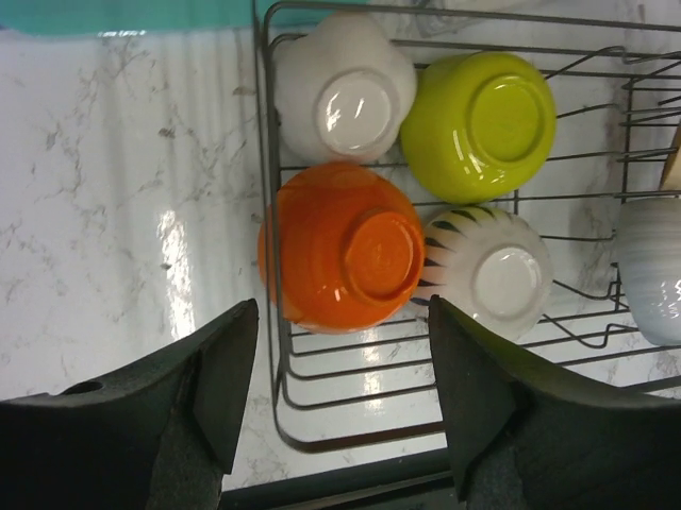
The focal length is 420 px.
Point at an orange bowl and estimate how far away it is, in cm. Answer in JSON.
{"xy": [351, 236], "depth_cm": 22.9}
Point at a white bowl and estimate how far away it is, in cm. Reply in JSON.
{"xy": [346, 84], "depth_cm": 24.0}
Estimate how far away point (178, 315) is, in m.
0.31
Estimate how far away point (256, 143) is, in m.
0.30
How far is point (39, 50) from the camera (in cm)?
26.4
